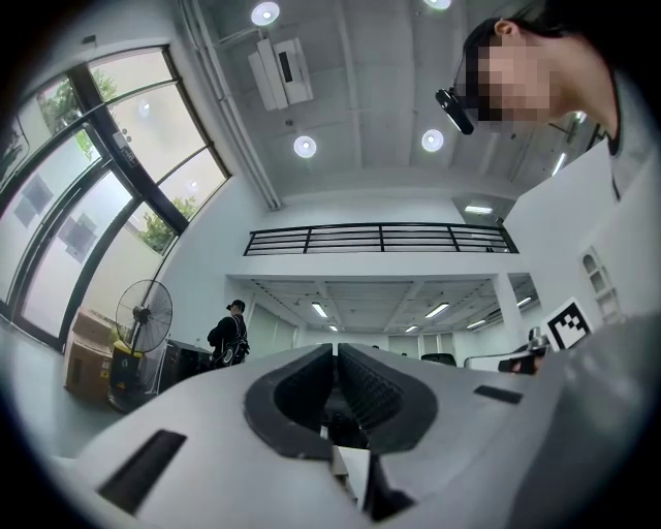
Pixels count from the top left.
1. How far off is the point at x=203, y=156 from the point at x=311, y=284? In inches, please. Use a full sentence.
From the point at x=311, y=284 to the point at x=203, y=156 it is 146.9 in.
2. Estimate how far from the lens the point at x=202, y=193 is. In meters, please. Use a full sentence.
In this image, the depth of the point at x=202, y=193 is roughly 2.525 m.
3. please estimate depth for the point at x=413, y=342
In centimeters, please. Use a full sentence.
Seen from the camera, the point at x=413, y=342 lies at a depth of 639.1 cm.
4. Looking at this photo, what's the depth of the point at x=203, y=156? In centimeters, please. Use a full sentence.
The point at x=203, y=156 sits 235.6 cm from the camera.
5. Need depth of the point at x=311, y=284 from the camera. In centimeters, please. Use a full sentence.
Measured from the camera, the point at x=311, y=284 is 337.7 cm away.
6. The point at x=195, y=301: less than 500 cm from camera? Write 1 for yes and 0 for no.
1
